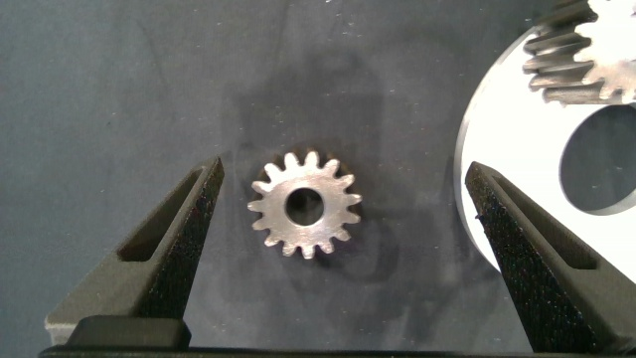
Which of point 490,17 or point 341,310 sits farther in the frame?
point 341,310

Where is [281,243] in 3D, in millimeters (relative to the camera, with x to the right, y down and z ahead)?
(-17, 30, 151)

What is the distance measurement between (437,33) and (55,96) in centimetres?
16.2

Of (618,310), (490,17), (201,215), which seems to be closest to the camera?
(618,310)

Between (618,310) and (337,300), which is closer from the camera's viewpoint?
(618,310)

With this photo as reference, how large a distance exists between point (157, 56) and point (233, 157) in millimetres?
51

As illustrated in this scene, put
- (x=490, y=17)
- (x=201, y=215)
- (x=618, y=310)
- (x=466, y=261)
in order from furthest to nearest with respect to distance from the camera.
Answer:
1. (x=466, y=261)
2. (x=490, y=17)
3. (x=201, y=215)
4. (x=618, y=310)

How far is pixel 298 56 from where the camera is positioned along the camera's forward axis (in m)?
0.134

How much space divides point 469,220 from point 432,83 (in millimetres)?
64

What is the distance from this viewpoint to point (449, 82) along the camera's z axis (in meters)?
0.138

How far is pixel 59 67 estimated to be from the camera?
13.1cm

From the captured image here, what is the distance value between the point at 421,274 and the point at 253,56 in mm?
128

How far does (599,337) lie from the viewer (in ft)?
0.206

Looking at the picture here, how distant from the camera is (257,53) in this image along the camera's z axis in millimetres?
133

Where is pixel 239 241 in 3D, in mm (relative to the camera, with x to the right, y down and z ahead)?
(-36, 29, 150)

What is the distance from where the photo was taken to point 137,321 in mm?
61

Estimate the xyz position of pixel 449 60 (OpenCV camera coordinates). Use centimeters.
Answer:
(5.6, -5.0, 13.6)

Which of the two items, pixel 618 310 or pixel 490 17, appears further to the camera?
pixel 490 17

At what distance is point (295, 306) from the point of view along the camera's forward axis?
0.522ft

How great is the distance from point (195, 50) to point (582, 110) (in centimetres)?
16.5

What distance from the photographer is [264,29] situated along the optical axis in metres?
0.131

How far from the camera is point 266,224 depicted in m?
0.131

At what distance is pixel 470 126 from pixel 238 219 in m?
0.110
